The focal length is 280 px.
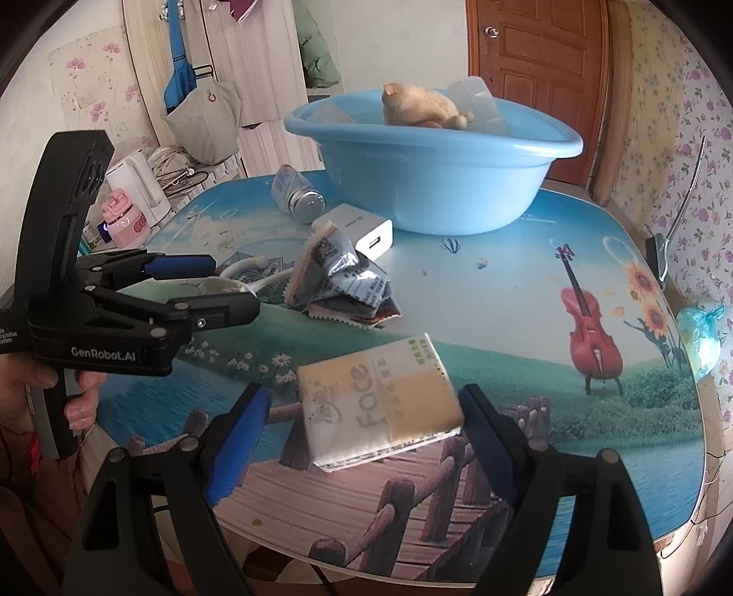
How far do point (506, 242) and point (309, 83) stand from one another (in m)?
1.29

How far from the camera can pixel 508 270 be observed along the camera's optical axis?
6.99 inches

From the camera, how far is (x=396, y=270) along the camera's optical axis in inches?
7.29

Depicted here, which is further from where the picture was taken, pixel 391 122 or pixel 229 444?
pixel 391 122

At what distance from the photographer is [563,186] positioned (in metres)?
1.30

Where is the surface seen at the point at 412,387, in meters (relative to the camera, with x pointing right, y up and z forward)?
(0.019, -0.031, 0.107)

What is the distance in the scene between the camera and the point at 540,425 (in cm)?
10.8

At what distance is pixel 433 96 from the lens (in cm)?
11.6

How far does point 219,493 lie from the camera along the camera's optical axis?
60 millimetres

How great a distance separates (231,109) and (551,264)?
102.8 cm

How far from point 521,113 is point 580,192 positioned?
166.9cm

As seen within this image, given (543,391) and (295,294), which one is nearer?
(543,391)

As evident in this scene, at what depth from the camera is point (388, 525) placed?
0.09 m

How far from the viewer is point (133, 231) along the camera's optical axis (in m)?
0.48

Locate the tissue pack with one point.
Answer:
[380,404]

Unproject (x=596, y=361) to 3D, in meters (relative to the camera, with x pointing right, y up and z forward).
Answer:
(0.140, -0.031, 0.123)

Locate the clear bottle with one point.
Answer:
(298,195)

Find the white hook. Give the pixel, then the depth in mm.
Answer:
[246, 264], 209 mm

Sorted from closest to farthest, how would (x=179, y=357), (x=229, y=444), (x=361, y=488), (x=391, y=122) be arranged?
(x=229, y=444) < (x=361, y=488) < (x=391, y=122) < (x=179, y=357)

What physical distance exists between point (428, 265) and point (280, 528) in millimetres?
177
